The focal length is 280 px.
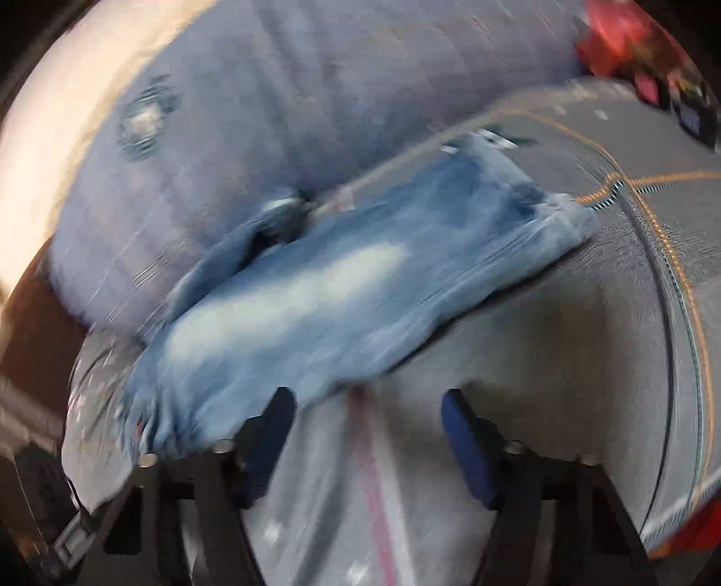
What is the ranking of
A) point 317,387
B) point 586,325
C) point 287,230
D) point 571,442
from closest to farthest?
1. point 571,442
2. point 586,325
3. point 317,387
4. point 287,230

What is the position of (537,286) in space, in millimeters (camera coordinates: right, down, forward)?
(98, -16, 134)

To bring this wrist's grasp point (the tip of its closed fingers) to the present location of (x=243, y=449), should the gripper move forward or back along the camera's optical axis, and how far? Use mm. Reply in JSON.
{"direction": "back", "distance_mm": 58}

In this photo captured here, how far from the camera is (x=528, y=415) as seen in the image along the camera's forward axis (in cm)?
10.6

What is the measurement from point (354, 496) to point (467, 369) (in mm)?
89

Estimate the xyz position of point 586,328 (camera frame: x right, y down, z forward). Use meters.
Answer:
(0.113, 0.007, 0.109)

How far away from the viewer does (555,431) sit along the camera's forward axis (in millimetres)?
95

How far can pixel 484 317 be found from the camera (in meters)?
0.143

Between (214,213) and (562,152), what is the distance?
0.504 metres

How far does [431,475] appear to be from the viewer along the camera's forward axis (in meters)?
0.113

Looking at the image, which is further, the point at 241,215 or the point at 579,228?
the point at 241,215

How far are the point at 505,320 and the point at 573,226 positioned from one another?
7.4 cm

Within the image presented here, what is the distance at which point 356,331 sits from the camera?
0.158 meters

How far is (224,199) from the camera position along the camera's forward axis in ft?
1.309

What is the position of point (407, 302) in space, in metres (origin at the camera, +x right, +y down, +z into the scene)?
(0.023, -0.007, 0.150)

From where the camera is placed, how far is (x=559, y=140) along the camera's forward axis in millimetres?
174

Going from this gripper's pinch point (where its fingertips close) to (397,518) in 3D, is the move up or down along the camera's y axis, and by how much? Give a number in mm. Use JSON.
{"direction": "down", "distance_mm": 61}

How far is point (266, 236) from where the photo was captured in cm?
30.0

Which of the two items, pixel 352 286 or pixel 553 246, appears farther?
pixel 352 286

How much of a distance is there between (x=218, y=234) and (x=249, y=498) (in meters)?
0.485

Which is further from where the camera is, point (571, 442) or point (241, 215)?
point (241, 215)

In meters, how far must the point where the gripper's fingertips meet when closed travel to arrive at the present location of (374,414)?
0.025

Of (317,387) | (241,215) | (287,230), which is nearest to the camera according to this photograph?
(317,387)

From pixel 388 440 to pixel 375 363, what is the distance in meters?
0.043

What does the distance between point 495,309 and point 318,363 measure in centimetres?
10.7

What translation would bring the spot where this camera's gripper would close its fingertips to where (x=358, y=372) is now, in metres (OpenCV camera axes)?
(-0.004, -0.004, 0.023)

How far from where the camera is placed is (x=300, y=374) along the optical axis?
0.548 feet
